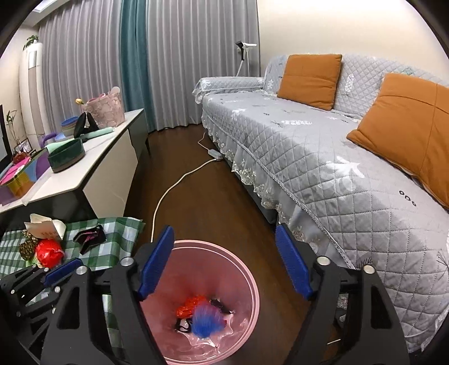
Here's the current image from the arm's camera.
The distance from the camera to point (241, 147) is 74.2 cm.
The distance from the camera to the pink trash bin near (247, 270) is 27.6 cm.
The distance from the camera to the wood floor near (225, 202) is 86.7 cm.
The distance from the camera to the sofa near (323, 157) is 33.1 cm.
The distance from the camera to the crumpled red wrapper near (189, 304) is 39.5 cm.
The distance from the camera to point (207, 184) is 100.7 cm.
